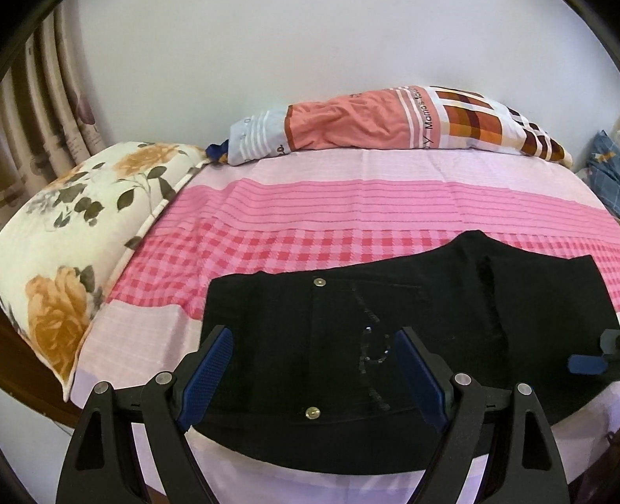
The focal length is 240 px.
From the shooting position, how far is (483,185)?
35.0cm

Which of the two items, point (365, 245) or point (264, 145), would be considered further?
point (264, 145)

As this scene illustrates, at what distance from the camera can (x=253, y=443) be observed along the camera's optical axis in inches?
5.19

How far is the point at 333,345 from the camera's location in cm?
17.9

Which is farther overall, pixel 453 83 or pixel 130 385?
pixel 453 83

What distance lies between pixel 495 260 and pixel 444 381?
0.710 feet

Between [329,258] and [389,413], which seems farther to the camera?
[329,258]

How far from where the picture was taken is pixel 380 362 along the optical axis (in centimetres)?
17.1

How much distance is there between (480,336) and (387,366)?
95 millimetres

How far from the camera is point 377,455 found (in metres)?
0.12

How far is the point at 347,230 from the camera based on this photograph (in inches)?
12.42

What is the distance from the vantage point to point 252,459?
0.453 ft

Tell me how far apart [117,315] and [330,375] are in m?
0.32

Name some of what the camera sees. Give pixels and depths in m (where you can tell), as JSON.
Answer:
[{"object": "black pants", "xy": [389, 312], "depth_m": 0.194}, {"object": "pink bed sheet", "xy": [351, 218], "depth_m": 0.332}, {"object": "floral pillow", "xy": [75, 233]}]

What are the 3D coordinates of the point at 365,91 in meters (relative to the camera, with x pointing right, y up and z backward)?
(0.134, 0.396, -0.487)

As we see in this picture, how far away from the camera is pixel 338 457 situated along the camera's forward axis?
0.406 feet

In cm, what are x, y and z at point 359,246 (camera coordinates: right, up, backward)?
(6.1, 0.7, -29.2)

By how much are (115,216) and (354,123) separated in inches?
20.42
